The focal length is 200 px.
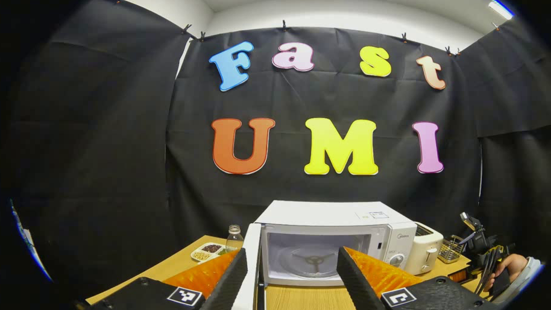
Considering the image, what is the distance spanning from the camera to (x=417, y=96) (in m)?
0.754

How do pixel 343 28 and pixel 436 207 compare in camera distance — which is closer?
pixel 436 207

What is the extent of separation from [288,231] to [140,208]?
0.716 meters

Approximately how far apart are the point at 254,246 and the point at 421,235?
0.498 metres

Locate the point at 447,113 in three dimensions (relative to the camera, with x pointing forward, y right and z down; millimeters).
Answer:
(698, 893, -275)

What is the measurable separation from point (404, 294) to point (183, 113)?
105.7 centimetres

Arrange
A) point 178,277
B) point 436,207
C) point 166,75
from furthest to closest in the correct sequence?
point 166,75 > point 436,207 > point 178,277

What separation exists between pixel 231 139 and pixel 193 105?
0.990 feet

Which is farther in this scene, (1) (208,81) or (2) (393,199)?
(1) (208,81)

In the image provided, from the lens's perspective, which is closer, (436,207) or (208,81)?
(436,207)

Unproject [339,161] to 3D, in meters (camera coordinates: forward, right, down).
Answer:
(0.817, 0.283, 0.030)

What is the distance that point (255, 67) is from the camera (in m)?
0.917

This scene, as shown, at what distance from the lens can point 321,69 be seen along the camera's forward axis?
0.883 metres

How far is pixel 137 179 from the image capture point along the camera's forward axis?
69.8cm

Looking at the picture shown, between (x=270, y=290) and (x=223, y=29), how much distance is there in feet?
4.947

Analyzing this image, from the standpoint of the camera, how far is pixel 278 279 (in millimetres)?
419

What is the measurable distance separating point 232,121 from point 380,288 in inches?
35.32

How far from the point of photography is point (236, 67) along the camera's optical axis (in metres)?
0.926

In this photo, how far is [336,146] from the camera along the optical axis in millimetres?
830

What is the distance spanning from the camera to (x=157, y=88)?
793mm

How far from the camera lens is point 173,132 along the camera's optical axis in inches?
34.84

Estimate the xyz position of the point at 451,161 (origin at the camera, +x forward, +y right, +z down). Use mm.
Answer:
(674, 887, 18)

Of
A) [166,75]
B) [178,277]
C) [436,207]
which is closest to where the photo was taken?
[178,277]
